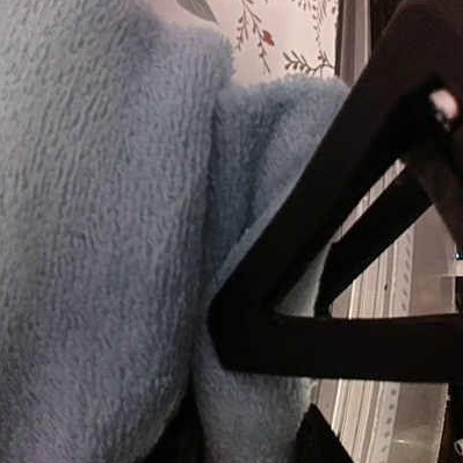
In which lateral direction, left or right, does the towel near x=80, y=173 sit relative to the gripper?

Left.

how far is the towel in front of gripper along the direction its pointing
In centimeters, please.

0.7 centimetres.

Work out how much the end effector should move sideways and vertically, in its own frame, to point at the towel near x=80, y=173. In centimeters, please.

3.3 centimetres left, 6.4 centimetres up.

